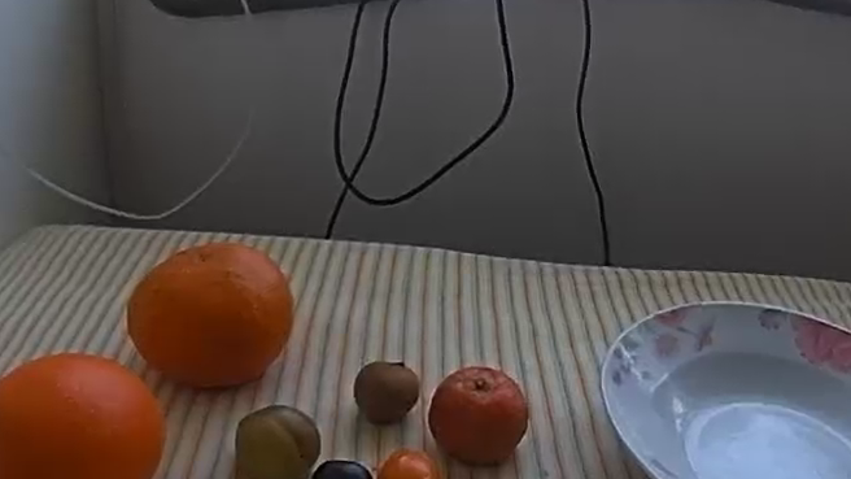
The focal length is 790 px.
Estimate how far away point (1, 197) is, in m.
0.47
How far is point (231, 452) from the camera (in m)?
0.32
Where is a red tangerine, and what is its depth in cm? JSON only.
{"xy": [479, 413], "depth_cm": 30.6}
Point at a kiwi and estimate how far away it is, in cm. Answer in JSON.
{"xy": [384, 391], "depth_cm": 33.2}
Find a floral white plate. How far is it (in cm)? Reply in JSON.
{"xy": [794, 451], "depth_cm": 31.9}
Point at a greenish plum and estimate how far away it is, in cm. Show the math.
Position in the image: (275, 447)
Opposite edges: (237, 436), (316, 459)
Size in the image = √((316 − 237)² + (459 − 436)²) = 82 px
Actual size ≈ 3.2 cm
Depth = focal length × actual size / size in the image = 790 × 3.2 / 82 = 30.8 cm
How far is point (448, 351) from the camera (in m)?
0.39
